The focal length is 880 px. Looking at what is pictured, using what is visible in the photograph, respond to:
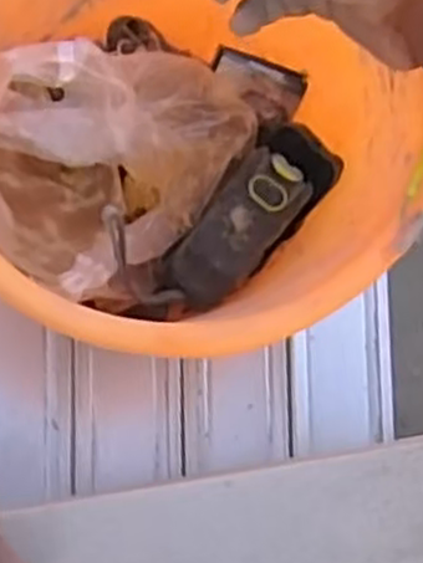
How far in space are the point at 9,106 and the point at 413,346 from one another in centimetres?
194.5

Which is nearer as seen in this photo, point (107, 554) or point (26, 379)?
point (107, 554)

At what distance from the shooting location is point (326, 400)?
2.100 feet

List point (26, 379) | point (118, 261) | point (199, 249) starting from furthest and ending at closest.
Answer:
1. point (26, 379)
2. point (199, 249)
3. point (118, 261)

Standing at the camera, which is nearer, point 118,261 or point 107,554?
point 107,554

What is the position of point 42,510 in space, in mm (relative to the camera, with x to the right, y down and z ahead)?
(-79, 107, 395)

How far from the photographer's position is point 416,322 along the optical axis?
2289 mm

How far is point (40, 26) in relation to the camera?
1.959ft

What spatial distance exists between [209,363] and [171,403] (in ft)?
0.132

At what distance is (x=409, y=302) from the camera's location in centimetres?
228.2

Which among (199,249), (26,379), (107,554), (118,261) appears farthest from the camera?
(26,379)

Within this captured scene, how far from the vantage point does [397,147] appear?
502 millimetres

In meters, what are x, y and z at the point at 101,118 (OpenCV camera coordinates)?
(-0.061, -0.089, 0.494)

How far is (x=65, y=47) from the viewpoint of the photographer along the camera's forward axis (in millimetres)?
452

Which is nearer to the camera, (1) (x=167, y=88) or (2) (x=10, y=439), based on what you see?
(1) (x=167, y=88)

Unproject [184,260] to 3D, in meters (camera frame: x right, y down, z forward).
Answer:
(-0.017, -0.012, 0.543)

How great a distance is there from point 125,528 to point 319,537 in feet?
0.311

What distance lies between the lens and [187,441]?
613 millimetres

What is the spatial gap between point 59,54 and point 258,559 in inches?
10.65

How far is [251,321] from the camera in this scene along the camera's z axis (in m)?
0.429

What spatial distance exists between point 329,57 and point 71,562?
36.4 centimetres

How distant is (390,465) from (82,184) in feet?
0.834

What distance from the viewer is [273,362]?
0.636 metres
